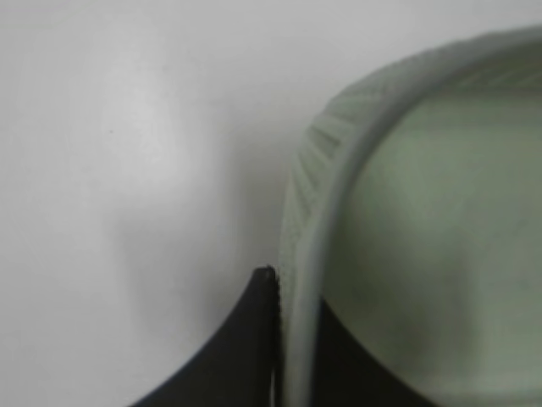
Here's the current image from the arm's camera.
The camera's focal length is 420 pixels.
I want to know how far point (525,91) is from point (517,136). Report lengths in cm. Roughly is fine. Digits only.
2
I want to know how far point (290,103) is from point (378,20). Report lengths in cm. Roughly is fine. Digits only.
6
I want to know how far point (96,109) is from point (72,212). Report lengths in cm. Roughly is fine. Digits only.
5
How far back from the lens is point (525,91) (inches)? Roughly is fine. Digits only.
7
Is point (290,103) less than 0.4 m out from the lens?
Yes
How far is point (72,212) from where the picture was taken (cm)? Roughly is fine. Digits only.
21
